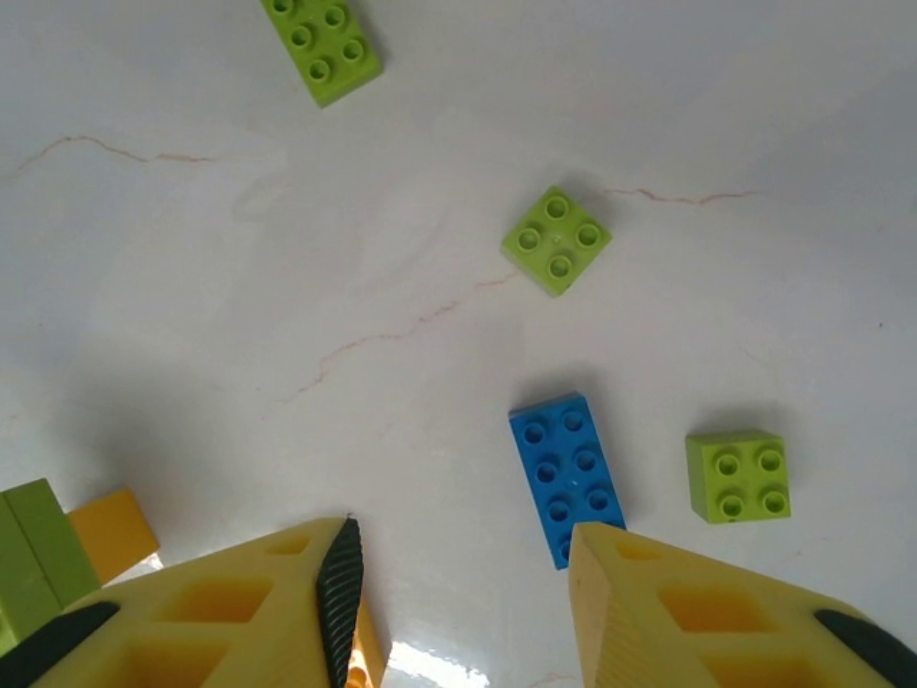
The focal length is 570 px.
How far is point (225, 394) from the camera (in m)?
0.250
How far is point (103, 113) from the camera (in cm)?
25.1
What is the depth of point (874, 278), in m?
0.232
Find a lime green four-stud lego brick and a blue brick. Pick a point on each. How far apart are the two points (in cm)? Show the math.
Lime green four-stud lego brick: pixel (30, 605), depth: about 18.4 cm
Blue brick: pixel (555, 436), depth: about 22.2 cm
Difference in the image plane: about 18.6 cm
Depth difference = 22.2 - 18.4 = 3.8 cm
Straight-line distance = sqrt(difference in the image plane^2 + depth difference^2) = sqrt(18.6^2 + 3.8^2) = 19.0 cm
